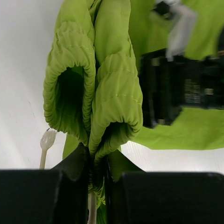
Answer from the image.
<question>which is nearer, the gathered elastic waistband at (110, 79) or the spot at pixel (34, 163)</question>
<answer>gathered elastic waistband at (110, 79)</answer>
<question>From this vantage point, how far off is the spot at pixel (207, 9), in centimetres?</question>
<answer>30.3</answer>
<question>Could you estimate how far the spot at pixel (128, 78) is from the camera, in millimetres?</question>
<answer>96</answer>
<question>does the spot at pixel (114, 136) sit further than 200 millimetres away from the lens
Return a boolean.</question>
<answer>False</answer>
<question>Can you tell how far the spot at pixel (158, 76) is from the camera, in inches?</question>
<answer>8.8</answer>
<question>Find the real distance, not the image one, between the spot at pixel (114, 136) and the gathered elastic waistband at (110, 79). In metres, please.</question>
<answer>0.030</answer>
